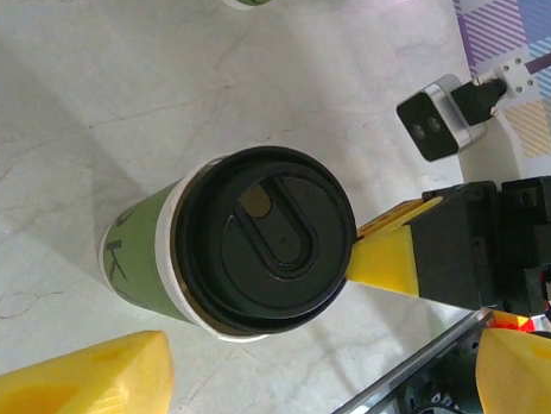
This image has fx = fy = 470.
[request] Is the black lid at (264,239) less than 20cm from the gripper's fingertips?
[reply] yes
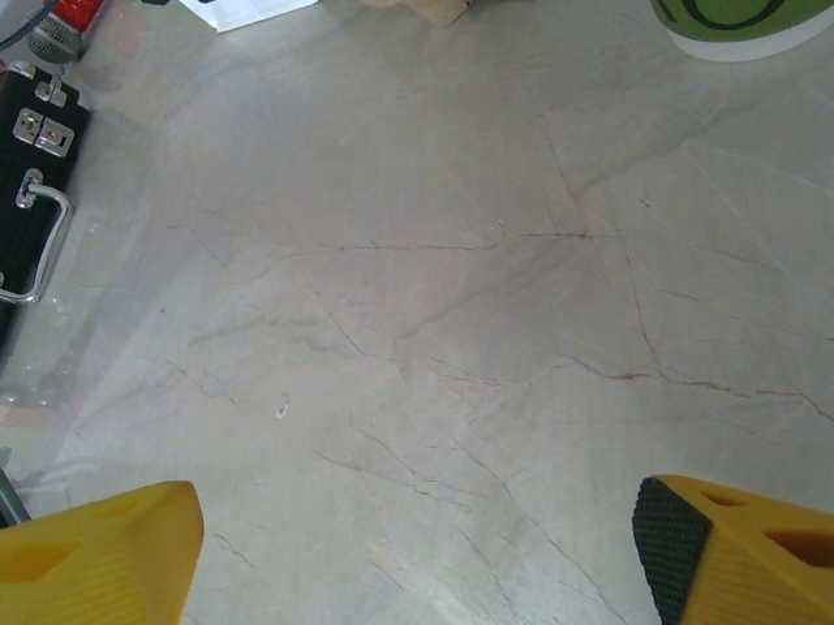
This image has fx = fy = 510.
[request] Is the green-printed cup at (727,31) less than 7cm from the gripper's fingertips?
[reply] no
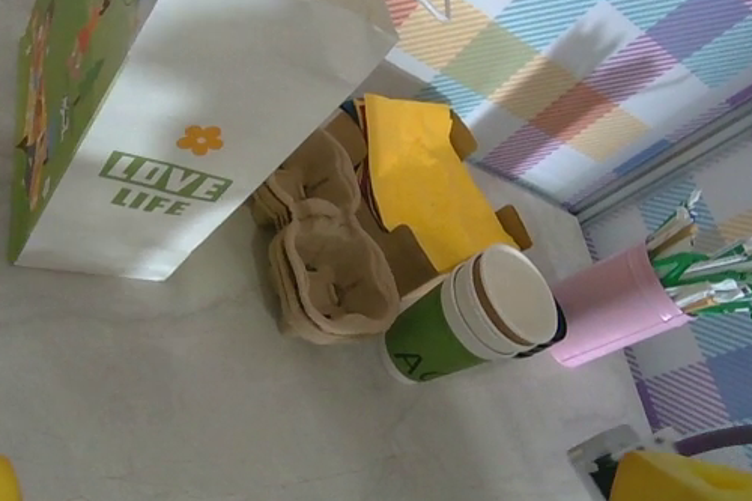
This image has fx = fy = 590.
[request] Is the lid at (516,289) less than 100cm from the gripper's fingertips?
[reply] yes
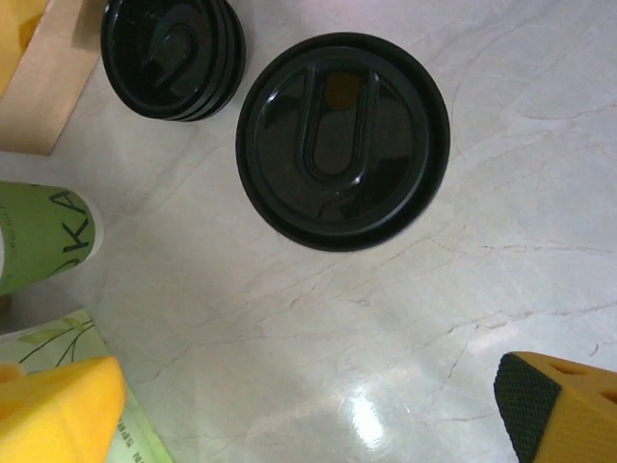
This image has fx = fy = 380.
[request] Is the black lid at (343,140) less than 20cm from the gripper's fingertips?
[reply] yes
